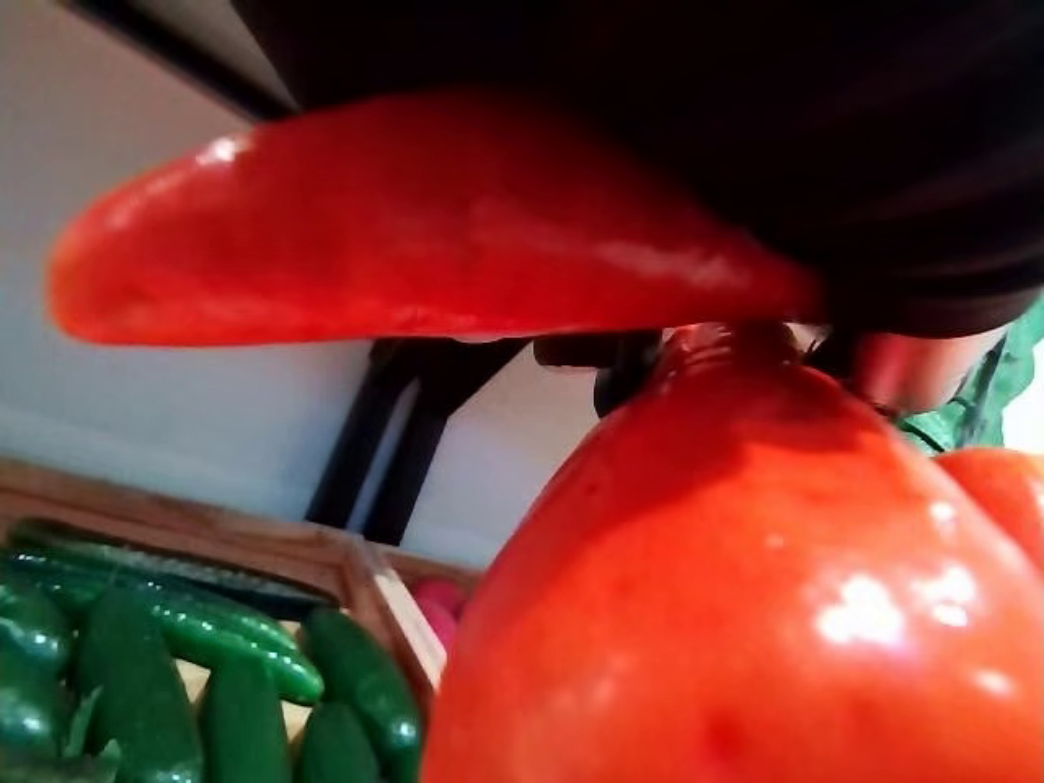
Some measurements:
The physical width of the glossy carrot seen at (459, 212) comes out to 3.1 centimetres.
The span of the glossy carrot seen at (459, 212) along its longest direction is 8.5 centimetres.
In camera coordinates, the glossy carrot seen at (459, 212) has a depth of 6.3 centimetres.
